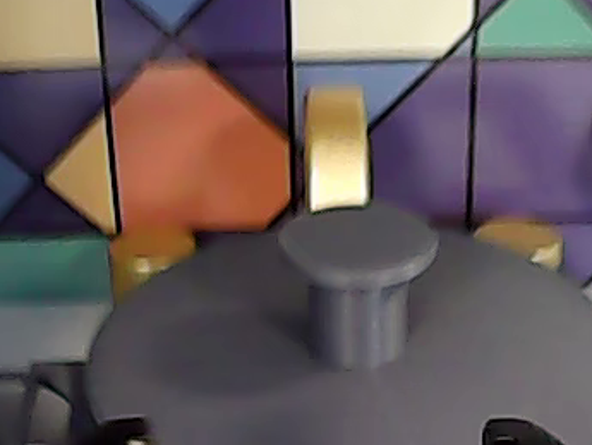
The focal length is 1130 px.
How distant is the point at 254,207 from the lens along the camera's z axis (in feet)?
1.175

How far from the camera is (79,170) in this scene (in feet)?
1.159

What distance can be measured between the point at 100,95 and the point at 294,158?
0.062 metres

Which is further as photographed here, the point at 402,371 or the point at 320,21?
the point at 320,21

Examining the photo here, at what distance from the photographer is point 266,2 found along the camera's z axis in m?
0.328

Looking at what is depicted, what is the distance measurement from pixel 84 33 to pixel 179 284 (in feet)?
0.445

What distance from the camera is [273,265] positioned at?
227 mm

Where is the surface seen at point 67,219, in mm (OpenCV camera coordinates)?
(-72, -1, 361)

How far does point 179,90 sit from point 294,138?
38mm

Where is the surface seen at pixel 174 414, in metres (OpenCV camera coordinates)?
(-0.020, 0.031, 0.183)

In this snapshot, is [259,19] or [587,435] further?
[259,19]

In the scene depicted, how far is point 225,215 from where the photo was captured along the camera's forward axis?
0.359 m

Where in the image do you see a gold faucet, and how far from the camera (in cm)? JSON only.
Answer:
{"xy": [337, 148], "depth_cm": 27.6}

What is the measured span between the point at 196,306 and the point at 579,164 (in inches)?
7.12

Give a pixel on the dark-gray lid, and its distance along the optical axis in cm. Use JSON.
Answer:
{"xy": [225, 392], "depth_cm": 18.7}

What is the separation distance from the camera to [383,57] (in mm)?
336

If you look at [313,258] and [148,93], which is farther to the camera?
[148,93]

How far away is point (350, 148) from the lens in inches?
10.87

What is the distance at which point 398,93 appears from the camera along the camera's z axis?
34.1cm
